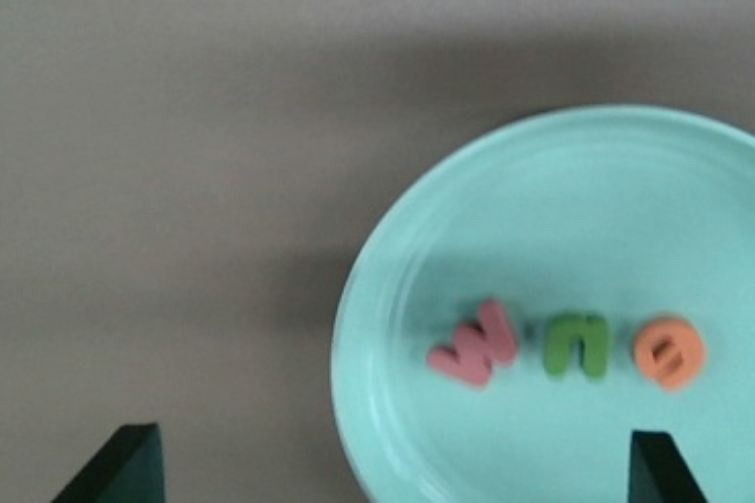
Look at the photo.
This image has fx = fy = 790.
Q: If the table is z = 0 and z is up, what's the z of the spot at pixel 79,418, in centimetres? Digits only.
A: 0.0
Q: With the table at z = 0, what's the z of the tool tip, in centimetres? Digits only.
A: 13.7
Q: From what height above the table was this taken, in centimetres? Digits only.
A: 28.4
